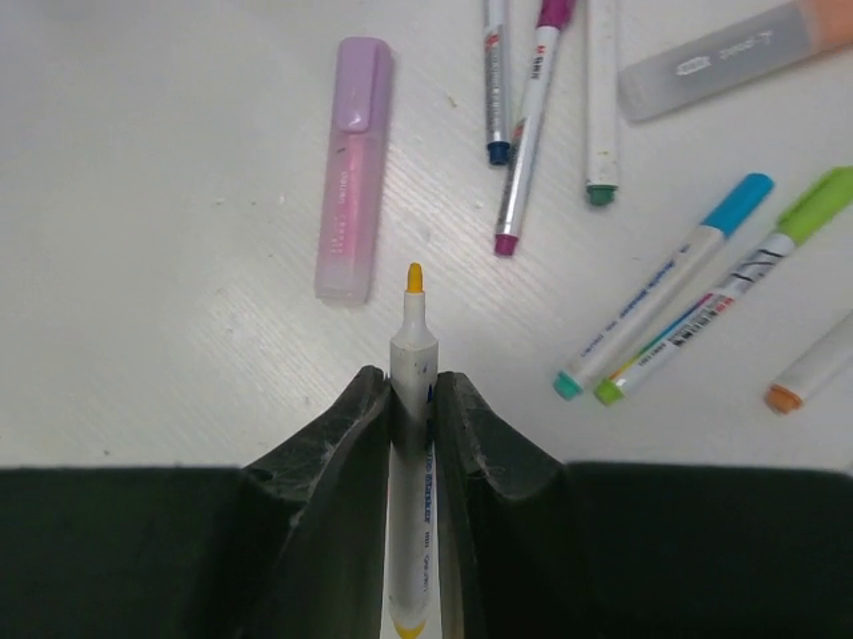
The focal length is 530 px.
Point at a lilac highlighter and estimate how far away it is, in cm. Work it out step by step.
Pixel: (365, 65)
Endpoints: (341, 303), (368, 38)
Apparent size = √((368 − 341)² + (303 − 38)²) = 266 px
Physical size ≈ 11.5 cm
Depth = focal length × physical size / apparent size = 530 × 11.5 / 266 = 22.9 cm
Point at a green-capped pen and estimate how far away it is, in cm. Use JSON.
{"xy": [828, 199], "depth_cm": 21.0}
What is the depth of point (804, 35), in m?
0.207
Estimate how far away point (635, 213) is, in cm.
22.6
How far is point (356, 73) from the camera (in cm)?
22.3
